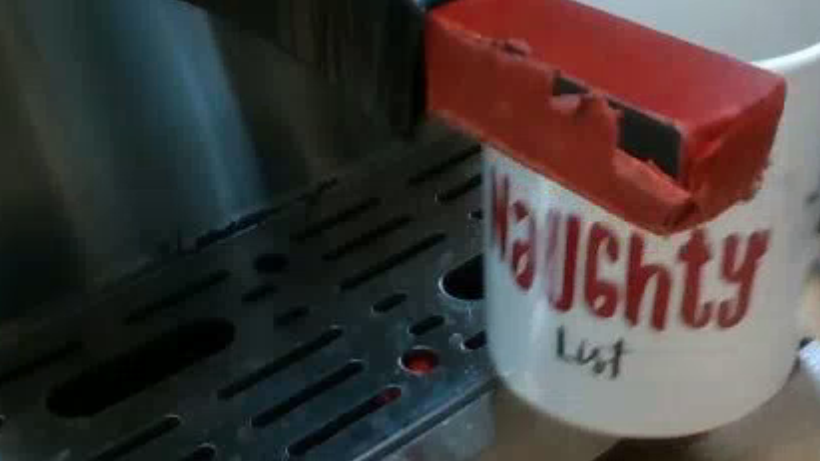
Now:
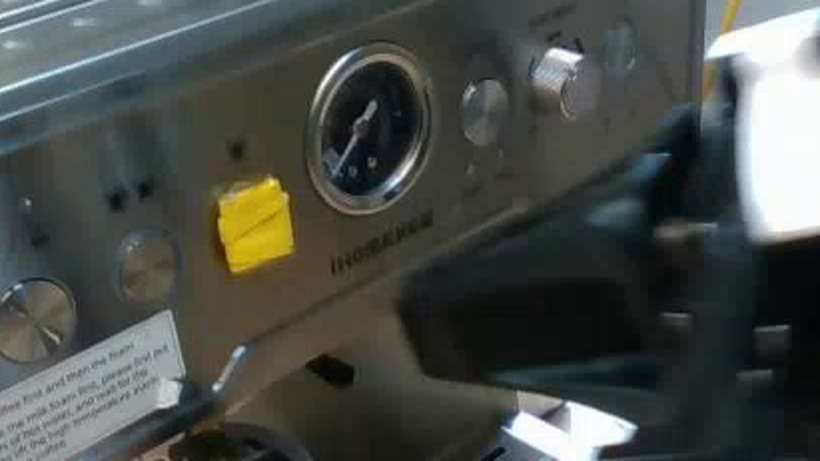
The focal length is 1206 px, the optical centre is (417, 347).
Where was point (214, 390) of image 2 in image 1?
out of view
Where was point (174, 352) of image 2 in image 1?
out of view
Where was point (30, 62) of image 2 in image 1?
out of view
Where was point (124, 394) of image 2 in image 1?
out of view
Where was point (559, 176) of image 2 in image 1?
out of view
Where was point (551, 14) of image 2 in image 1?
out of view
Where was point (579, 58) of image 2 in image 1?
out of view
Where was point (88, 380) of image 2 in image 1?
out of view
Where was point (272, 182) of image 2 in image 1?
out of view
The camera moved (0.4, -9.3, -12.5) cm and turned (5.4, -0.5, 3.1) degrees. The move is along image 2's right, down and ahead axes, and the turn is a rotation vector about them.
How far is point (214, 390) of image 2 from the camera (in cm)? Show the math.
In image 1: out of view, so can't triangulate
Depth ≈ 31.0 cm
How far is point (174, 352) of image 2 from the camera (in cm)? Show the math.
In image 1: out of view, so can't triangulate
Depth ≈ 29.7 cm
